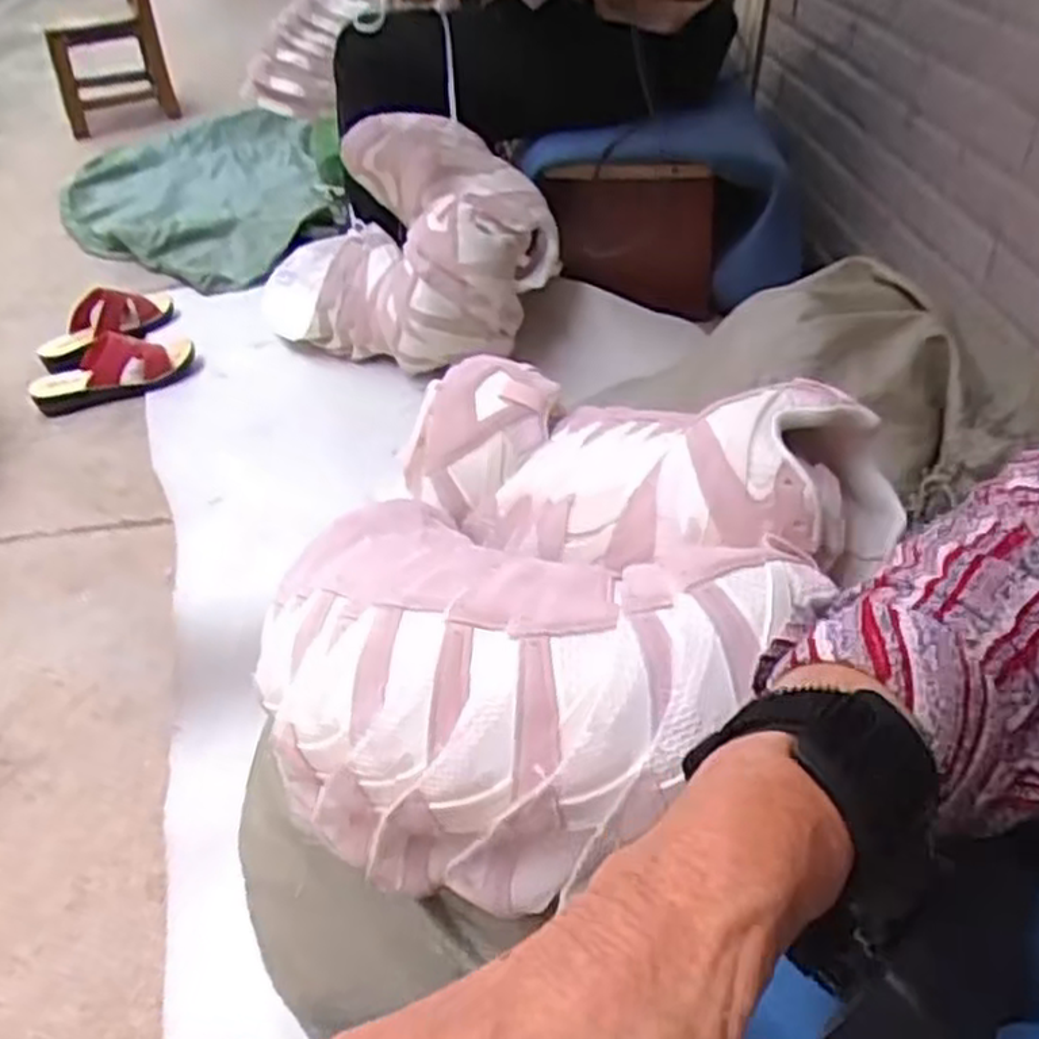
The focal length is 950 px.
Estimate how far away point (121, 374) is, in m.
1.387
